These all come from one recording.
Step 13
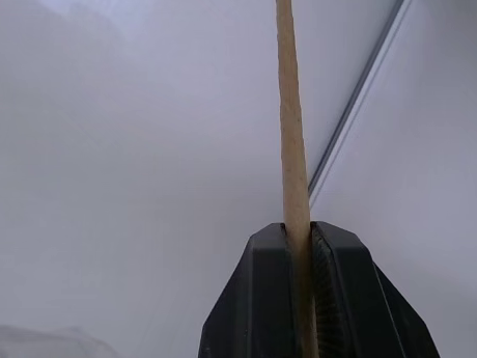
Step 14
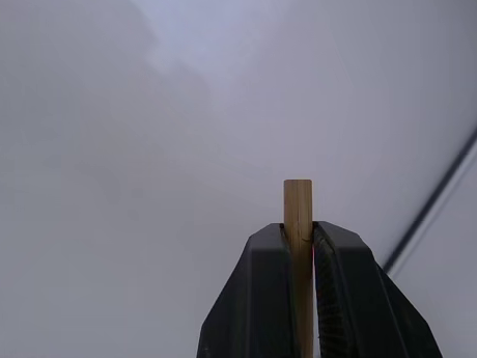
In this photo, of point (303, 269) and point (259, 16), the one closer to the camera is point (303, 269).
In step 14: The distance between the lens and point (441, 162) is 27 in.
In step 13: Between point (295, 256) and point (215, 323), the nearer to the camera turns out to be point (215, 323).
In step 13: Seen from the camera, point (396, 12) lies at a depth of 28 in.
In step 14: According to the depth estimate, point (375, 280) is 3 in from the camera.
